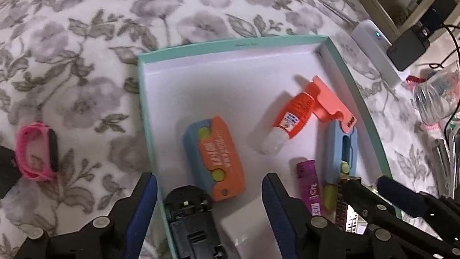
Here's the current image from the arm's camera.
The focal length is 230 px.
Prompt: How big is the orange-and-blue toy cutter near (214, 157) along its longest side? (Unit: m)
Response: 0.069

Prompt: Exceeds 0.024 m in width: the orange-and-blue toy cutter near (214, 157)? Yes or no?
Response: yes

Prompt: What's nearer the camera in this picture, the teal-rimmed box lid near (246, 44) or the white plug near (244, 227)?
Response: white plug

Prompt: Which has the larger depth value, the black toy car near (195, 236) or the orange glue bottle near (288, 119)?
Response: orange glue bottle

